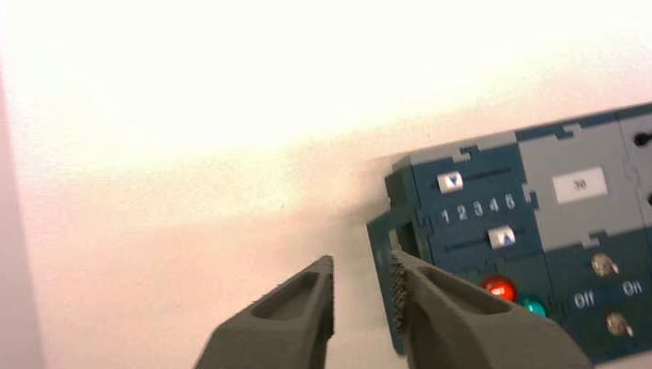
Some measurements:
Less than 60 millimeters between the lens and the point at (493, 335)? No.
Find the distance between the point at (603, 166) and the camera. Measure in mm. 351 millimeters.
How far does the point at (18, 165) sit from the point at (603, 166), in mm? 571 millimeters.
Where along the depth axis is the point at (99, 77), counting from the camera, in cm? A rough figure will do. 43 centimeters.
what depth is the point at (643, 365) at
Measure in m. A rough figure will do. 0.43 meters.
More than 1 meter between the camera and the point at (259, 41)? No.
